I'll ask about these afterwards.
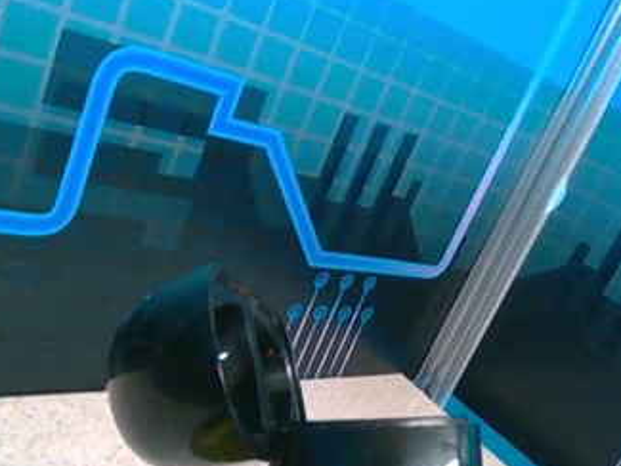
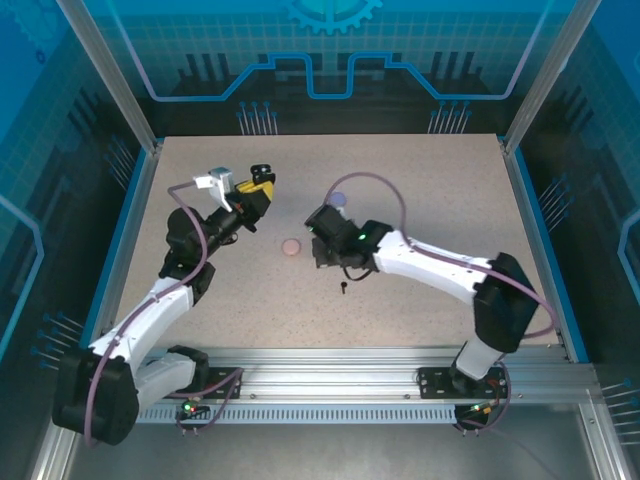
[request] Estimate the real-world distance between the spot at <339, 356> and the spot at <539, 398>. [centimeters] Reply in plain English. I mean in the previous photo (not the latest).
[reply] About 25.4 cm apart.
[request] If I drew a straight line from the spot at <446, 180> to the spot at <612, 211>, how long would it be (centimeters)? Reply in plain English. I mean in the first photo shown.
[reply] Roughly 20.1 cm in a straight line.
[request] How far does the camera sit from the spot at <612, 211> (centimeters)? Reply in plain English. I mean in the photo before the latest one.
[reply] 83.4 cm or so.
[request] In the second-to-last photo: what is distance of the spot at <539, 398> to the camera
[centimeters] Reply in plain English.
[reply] Looks like 87.5 cm.
